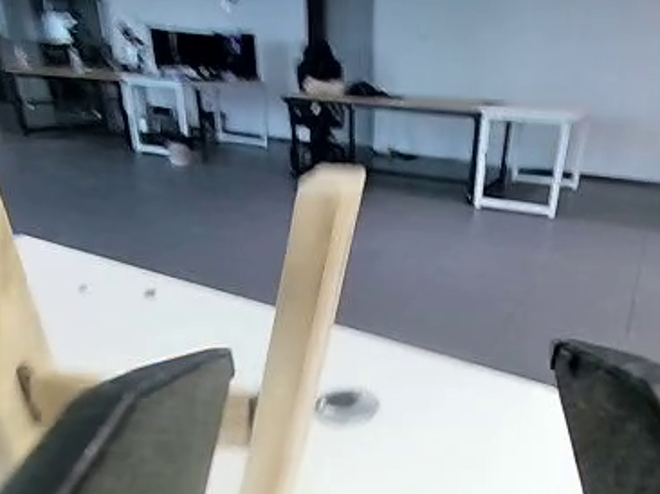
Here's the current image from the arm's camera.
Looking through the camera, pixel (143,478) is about 2.9 inches away.
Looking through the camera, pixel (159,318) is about 23.6 inches away.
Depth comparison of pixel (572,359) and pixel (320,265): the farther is pixel (320,265).
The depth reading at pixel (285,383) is 7.0 inches.
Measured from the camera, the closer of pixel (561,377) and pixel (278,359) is pixel (561,377).
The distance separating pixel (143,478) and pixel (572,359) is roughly 2.7 inches.
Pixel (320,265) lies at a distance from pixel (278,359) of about 1.5 inches.
